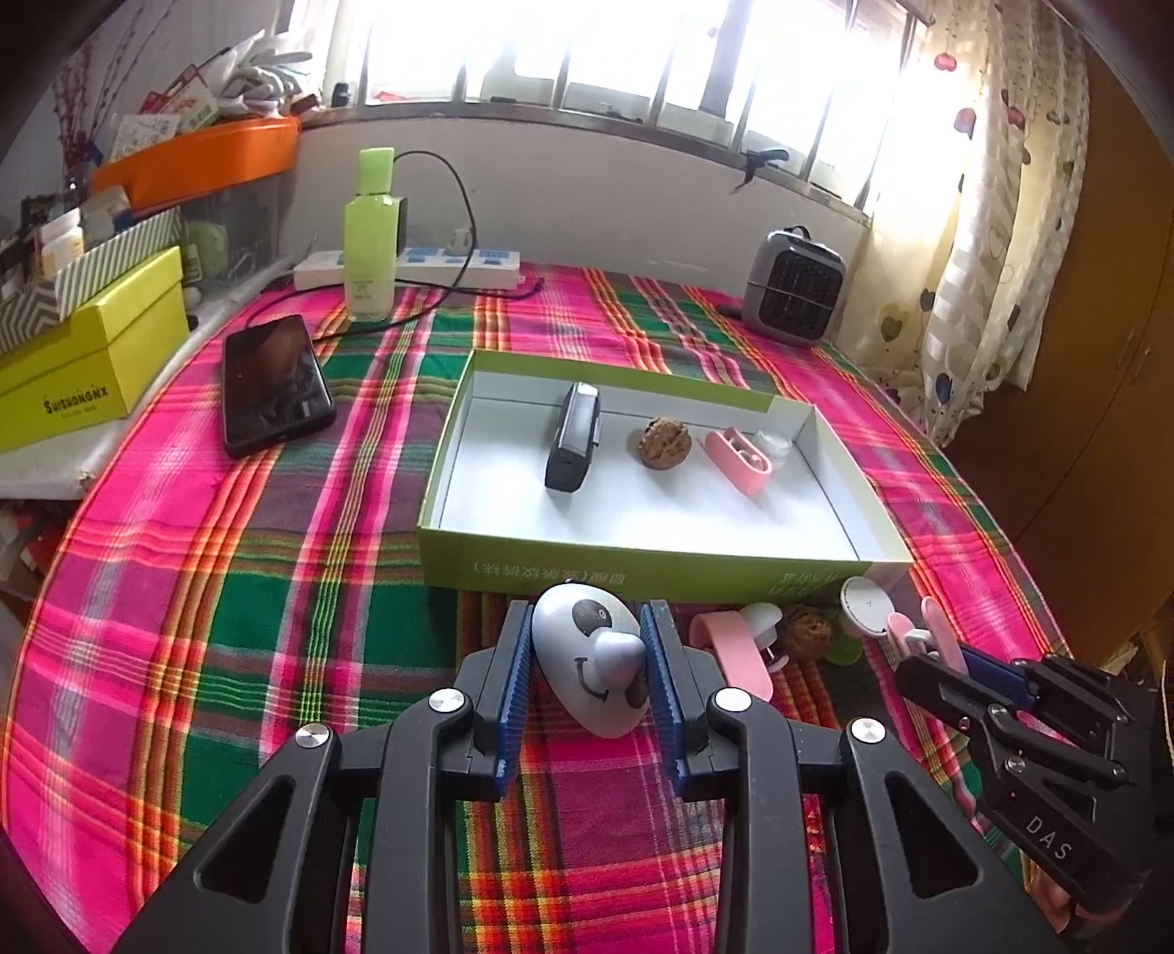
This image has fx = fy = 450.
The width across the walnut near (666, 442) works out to 2.7cm.
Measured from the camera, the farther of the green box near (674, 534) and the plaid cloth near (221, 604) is the green box.
